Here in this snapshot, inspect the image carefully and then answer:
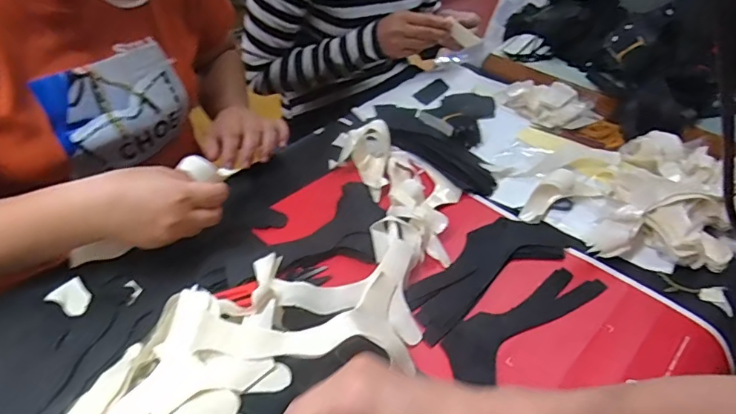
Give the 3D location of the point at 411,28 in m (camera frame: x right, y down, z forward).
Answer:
(0.065, -0.266, 0.749)

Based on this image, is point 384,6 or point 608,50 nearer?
point 608,50

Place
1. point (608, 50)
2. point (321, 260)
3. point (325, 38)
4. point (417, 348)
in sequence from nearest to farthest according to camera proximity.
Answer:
point (417, 348)
point (321, 260)
point (608, 50)
point (325, 38)

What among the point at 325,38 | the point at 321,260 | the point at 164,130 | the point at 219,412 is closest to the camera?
the point at 219,412

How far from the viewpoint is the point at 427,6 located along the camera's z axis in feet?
3.27

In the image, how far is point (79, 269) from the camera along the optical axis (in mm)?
472

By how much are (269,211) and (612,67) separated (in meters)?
0.55

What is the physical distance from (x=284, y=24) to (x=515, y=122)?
402 millimetres

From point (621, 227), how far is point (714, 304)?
0.11m

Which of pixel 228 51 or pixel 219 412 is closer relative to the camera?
pixel 219 412

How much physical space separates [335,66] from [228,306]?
51.2cm

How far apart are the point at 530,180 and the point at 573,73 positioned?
0.29 m

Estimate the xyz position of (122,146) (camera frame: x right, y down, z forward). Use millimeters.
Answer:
(-268, -66, 547)

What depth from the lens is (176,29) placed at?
59.7cm

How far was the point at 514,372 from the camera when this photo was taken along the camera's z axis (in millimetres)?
421

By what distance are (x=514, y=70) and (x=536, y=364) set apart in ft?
1.80

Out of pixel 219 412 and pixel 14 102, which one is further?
pixel 14 102

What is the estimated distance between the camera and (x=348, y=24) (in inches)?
34.10

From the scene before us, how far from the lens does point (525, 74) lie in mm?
820

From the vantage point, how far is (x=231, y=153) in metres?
0.58

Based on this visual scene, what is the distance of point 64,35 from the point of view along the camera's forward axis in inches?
19.48

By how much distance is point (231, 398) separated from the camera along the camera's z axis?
35.4cm

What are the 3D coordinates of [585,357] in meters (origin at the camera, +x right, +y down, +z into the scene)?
(0.190, 0.132, 0.438)
